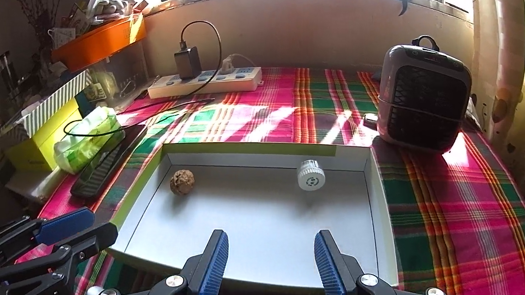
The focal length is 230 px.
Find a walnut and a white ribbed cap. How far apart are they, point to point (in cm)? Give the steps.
Walnut: at (183, 180), depth ≈ 22.9 cm
White ribbed cap: at (311, 177), depth ≈ 21.9 cm
Difference in the image plane ≈ 12.9 cm
Depth difference = 22.9 − 21.9 = 1.0 cm
Distance = √(difference in the image plane² + depth difference²) = √(12.9² + 1.0²) = 12.9 cm
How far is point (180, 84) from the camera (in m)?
0.439
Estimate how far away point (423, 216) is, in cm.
19.8
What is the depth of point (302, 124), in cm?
32.5
